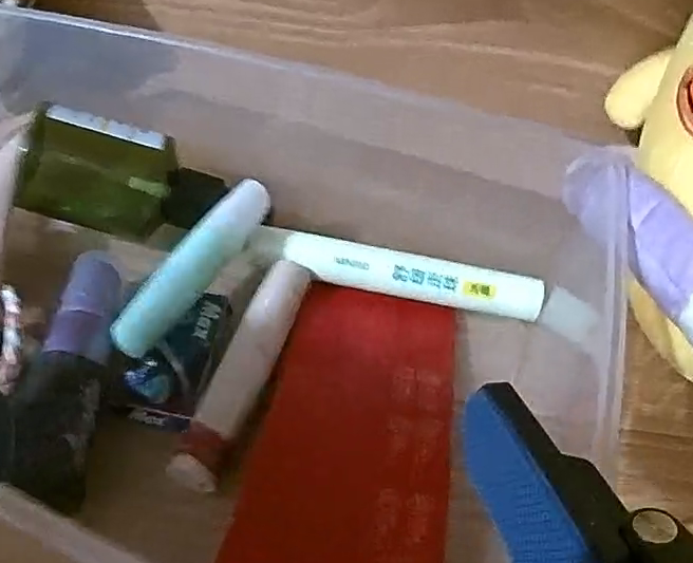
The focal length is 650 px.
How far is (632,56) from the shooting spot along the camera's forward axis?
0.275m

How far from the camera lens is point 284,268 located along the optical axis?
0.224m

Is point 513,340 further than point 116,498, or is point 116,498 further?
point 513,340

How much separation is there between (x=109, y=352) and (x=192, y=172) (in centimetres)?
7.5

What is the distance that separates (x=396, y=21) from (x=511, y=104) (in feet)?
0.229

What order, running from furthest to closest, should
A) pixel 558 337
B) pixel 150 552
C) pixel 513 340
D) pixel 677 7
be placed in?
1. pixel 677 7
2. pixel 513 340
3. pixel 558 337
4. pixel 150 552

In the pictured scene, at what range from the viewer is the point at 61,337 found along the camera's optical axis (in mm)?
187

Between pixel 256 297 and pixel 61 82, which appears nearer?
pixel 256 297

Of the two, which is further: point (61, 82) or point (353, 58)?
point (353, 58)

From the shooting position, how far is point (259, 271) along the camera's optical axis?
23.1 cm

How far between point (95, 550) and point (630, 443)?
0.183 meters

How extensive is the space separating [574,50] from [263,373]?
0.206 meters

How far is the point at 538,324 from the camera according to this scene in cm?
22.8

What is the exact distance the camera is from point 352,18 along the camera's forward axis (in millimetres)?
290

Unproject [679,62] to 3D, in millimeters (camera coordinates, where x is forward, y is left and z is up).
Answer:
(206, -124, 75)

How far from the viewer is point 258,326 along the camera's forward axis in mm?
207

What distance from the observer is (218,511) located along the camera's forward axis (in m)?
0.182

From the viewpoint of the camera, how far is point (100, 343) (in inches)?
7.52

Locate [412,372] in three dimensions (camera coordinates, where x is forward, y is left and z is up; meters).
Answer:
(0.209, -0.022, -0.029)

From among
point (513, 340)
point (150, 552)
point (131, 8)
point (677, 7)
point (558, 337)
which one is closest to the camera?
point (150, 552)

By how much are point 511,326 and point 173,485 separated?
12.9 cm

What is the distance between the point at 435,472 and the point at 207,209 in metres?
0.120

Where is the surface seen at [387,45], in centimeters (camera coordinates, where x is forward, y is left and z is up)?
(29.8, -2.2, 11.1)
